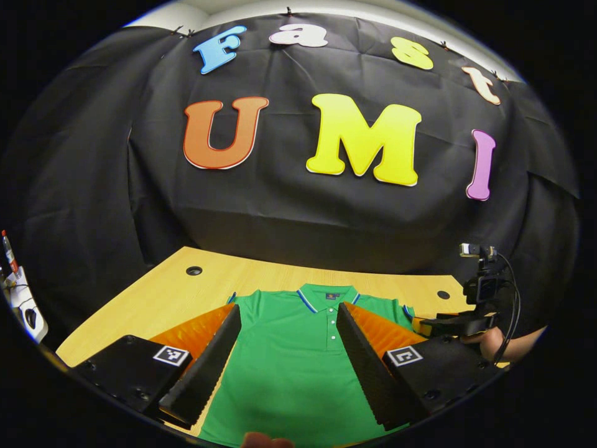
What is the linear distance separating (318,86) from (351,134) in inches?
8.56

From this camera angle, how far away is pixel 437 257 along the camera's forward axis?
0.595 meters

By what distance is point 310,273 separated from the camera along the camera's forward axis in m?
0.613

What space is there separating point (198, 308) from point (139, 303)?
16.6cm

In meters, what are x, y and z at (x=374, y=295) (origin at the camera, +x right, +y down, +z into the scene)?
(0.218, 0.233, 0.508)

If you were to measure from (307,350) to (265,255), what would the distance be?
0.393m

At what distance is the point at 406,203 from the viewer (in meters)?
0.531

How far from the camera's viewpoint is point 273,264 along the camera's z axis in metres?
0.647

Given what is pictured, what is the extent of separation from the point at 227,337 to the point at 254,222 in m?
0.523

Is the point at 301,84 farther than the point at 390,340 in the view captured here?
Yes

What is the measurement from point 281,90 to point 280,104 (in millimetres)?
66

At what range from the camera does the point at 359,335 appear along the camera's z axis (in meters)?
0.095

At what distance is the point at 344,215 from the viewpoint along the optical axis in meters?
0.571

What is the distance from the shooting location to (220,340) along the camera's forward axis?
91 mm

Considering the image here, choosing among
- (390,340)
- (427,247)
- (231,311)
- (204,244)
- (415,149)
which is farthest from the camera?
(204,244)

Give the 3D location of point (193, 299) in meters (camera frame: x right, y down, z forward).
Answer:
(-0.262, 0.213, 0.413)

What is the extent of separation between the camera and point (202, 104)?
0.521 metres

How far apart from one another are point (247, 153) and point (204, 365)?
0.596 metres

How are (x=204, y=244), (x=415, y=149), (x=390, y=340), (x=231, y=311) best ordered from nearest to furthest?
(x=390, y=340) < (x=231, y=311) < (x=415, y=149) < (x=204, y=244)

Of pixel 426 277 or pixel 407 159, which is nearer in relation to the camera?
pixel 407 159

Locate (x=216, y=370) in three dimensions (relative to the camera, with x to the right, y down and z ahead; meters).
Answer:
(-0.045, 0.092, 0.074)

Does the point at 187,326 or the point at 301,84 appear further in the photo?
the point at 301,84

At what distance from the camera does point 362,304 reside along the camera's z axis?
1.517 feet
